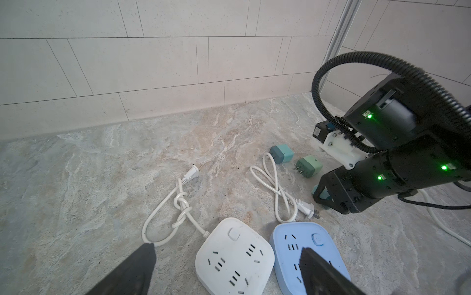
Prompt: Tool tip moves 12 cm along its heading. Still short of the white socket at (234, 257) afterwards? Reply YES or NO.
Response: NO

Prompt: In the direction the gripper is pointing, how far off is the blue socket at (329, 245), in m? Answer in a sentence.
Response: Counting only the direction the gripper points, the blue socket at (329, 245) is ahead of the jaw tips by 0.108 m.

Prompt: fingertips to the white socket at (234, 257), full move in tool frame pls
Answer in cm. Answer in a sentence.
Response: Measured from the fingertips in the end effector's frame, the white socket at (234, 257) lies 1.3 cm to the right, 13.7 cm down and 8.8 cm forward.

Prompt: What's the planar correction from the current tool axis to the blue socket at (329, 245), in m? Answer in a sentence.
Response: In the gripper frame, pointing the fingers straight at the blue socket at (329, 245) calls for a shift of 0.162 m to the right and 0.142 m down.

